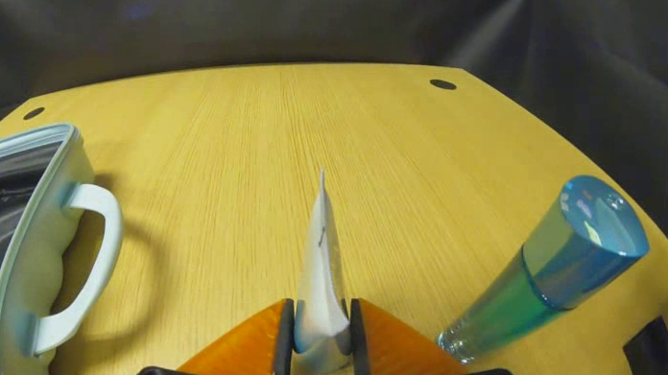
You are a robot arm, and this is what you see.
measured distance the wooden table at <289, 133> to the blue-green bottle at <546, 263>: 31.6 cm
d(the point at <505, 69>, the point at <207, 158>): 76.0 cm
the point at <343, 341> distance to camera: 10.4 cm
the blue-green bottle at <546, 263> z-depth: 8.4 cm
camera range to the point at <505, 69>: 66.5 cm
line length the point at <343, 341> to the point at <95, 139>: 41.5 cm
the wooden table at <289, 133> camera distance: 35.6 cm
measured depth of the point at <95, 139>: 32.0 cm
